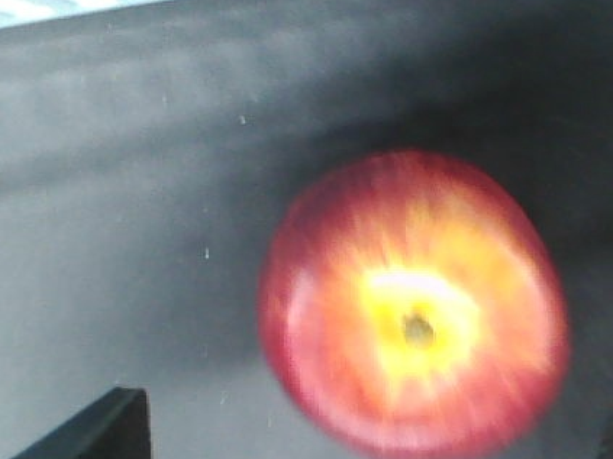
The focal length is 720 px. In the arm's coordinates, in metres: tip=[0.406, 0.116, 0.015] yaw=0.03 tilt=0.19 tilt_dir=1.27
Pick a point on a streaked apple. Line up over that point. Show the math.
Streaked apple: pixel (413, 310)
Spot straight below the gripper: (371, 360)
Gap right in the picture ~ 0.009 m
Gap up in the picture ~ 0.012 m
Picture right, in the arm's axes = (cos(yaw), sin(yaw)) = (cos(0.03), sin(0.03)) = (1.000, 0.030)
Picture up, in the arm's axes = (-sin(yaw), cos(yaw)) = (-0.030, 1.000)
Move = gap right * picture right + gap up * picture up = 0.009 * (1.000, 0.030) + 0.012 * (-0.030, 1.000) = (0.009, 0.012) m
Goal = tip + move = (0.406, 0.116) + (0.009, 0.012) = (0.415, 0.128) m
Distance to move = sqrt(0.009**2 + 0.012**2) = 0.015 m
Lined up before moving (within 0.02 m)? 0.015 < 0.02, so yes
